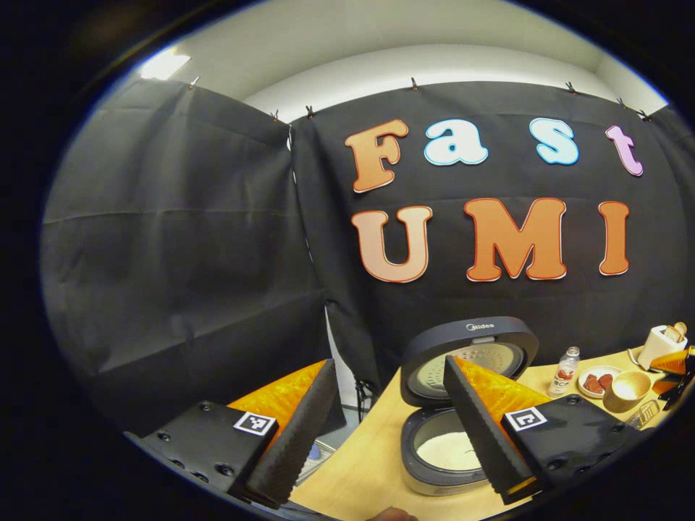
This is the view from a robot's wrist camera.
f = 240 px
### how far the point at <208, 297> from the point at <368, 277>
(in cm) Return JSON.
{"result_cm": 66.6}

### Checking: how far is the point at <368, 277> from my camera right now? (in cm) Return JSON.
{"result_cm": 102.4}

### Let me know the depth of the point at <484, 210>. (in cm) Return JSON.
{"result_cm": 65.7}

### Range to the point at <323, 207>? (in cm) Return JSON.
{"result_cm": 107.9}

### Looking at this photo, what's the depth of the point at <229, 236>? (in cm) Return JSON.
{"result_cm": 70.8}

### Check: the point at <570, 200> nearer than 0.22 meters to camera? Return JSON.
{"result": false}

